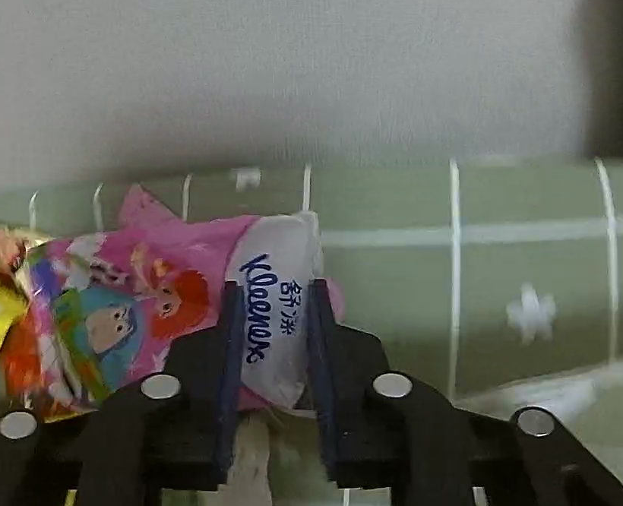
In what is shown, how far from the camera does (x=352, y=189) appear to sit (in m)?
0.15

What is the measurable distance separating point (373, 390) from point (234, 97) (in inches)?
4.31

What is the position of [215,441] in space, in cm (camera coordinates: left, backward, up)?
(1.5, -7.3, -3.2)

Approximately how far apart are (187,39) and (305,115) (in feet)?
0.16

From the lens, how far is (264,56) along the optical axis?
0.14 m

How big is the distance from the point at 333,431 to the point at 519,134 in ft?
0.41

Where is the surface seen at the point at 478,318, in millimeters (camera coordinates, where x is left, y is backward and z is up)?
(-45, -122, -19)

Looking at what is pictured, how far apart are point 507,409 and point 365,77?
10.8 centimetres

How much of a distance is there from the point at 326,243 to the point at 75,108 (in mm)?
110

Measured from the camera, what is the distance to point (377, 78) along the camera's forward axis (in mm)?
139

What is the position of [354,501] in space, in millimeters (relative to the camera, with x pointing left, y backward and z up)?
(-18, -159, -94)

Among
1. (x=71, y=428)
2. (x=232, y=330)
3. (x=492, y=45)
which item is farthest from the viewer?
(x=492, y=45)

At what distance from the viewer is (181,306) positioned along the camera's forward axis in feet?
0.44

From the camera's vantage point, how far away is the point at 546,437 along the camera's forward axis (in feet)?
0.23

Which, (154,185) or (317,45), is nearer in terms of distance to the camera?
(317,45)

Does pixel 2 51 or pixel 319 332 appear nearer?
pixel 319 332

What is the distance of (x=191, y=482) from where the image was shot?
2.73 inches

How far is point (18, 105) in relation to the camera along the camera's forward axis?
159 mm

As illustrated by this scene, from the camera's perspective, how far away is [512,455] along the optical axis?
70 millimetres

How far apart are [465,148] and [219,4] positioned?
99 mm

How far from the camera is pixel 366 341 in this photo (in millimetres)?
99

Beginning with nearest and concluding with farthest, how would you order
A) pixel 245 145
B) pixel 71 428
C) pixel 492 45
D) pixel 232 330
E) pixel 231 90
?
pixel 71 428 < pixel 232 330 < pixel 492 45 < pixel 231 90 < pixel 245 145

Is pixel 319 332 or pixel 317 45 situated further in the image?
pixel 317 45
